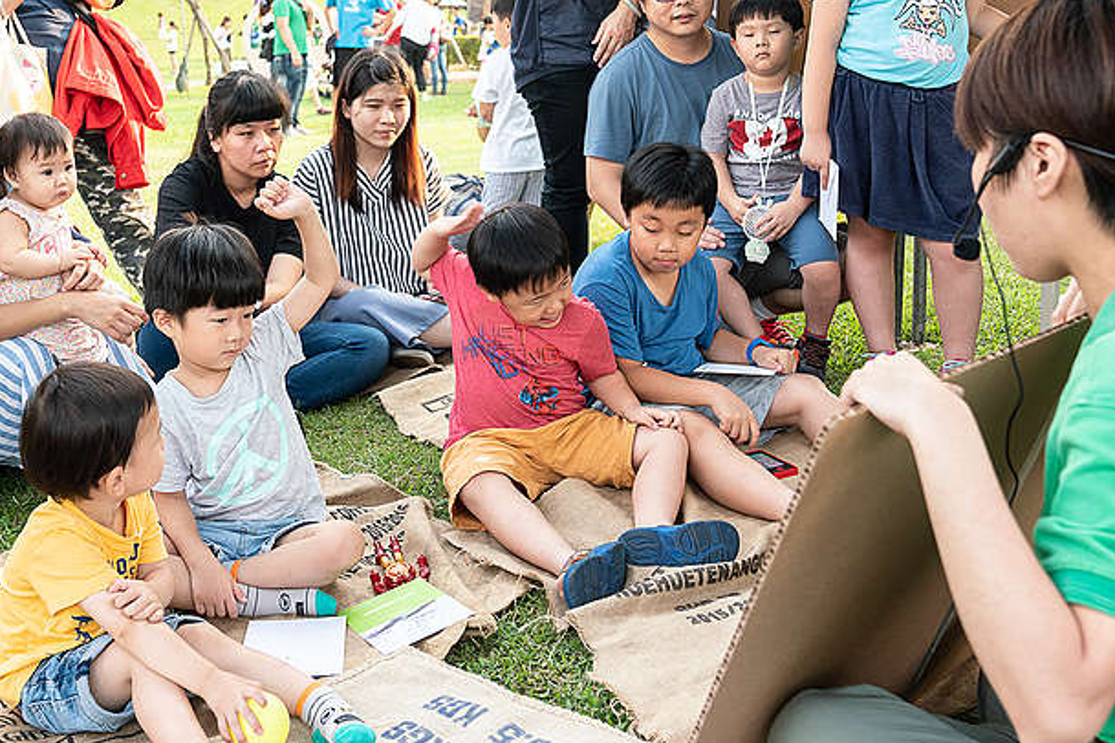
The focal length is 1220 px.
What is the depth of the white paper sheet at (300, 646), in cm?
250.4
